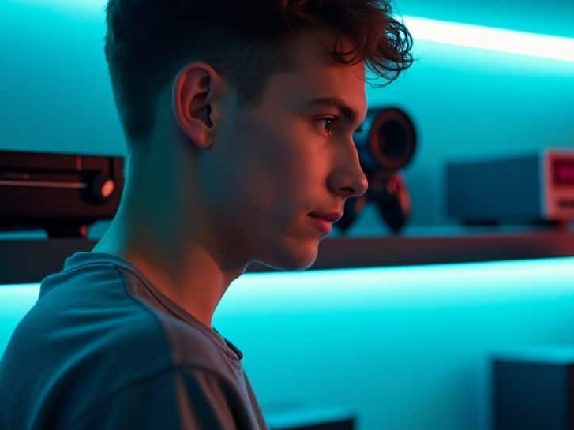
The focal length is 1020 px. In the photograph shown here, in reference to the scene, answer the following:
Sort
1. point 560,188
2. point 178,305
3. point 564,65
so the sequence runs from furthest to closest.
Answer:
point 564,65, point 560,188, point 178,305

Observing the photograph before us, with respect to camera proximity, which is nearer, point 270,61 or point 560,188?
point 270,61

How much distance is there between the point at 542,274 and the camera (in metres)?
2.27

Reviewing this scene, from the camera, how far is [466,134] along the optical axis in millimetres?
2153

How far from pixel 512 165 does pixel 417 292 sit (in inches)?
14.0

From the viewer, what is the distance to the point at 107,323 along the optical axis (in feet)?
2.42

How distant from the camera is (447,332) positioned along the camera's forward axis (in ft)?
6.90

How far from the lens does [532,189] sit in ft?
5.94

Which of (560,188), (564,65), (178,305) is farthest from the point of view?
(564,65)

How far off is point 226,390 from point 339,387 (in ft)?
4.09

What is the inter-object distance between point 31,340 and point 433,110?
143 centimetres

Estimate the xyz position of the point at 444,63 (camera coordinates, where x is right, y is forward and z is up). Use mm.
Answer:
(330, 2107, 317)

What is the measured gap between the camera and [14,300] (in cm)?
158

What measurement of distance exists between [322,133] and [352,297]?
3.56 feet

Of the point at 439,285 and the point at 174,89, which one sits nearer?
the point at 174,89

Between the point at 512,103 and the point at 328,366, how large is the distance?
0.76m

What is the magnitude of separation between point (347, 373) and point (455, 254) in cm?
46

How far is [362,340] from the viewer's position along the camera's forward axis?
1.97 m

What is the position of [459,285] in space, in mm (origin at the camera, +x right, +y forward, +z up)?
(360, 2117, -147)

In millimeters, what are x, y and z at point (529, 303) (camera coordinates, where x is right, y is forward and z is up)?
(540, 2244, -198)

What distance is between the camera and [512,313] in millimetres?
2214

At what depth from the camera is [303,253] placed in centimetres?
89
